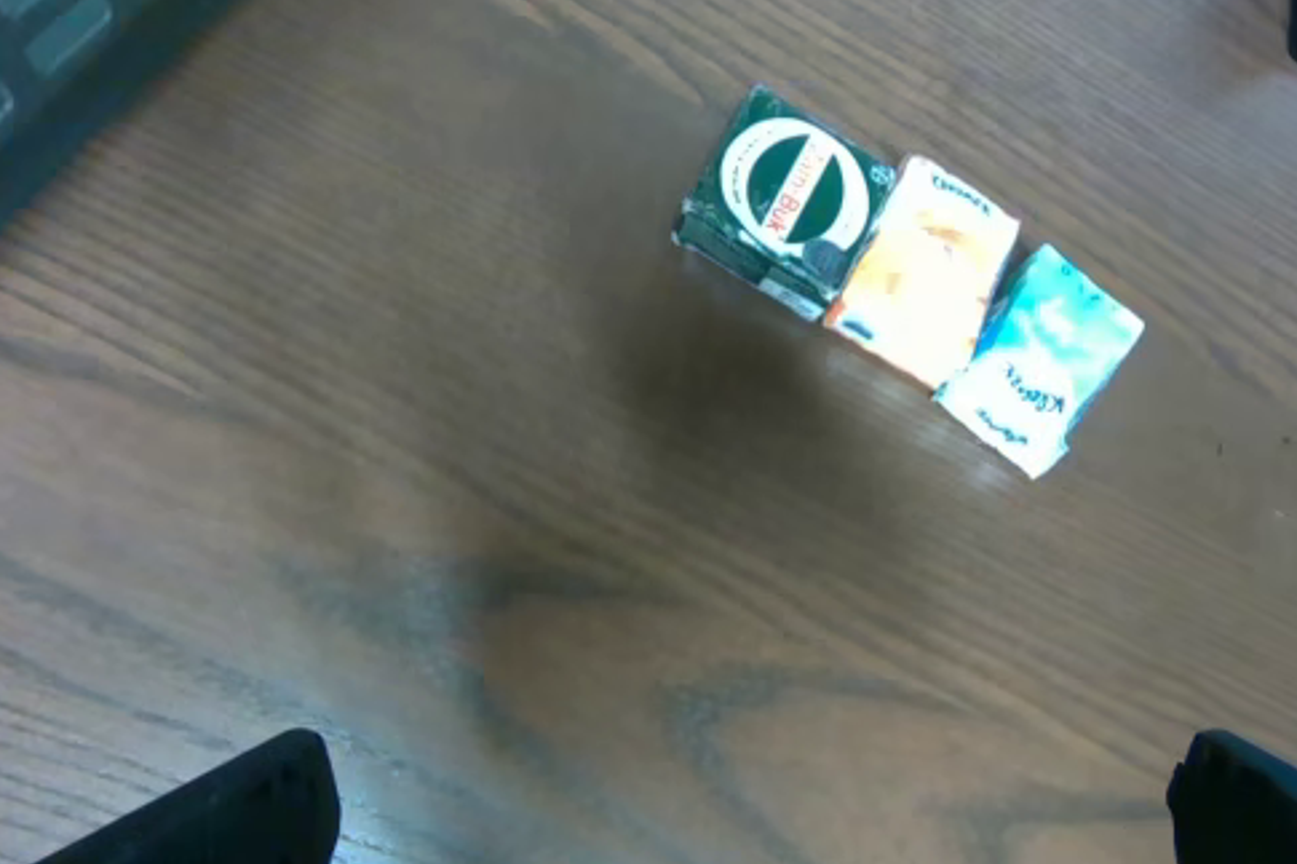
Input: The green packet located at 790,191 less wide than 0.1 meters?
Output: Yes
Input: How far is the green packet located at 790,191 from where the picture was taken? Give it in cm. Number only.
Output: 31
